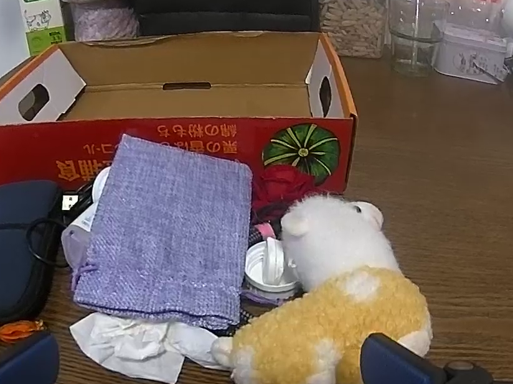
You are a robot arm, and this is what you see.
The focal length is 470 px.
Input: Is the red cardboard box located at (257, 99) farther from the camera than the purple woven pouch located at (170, 225), or is it the other way around?
Output: The red cardboard box
Input: Would the purple woven pouch located at (170, 225) go between two walls 6.7 centimetres apart?
Output: No
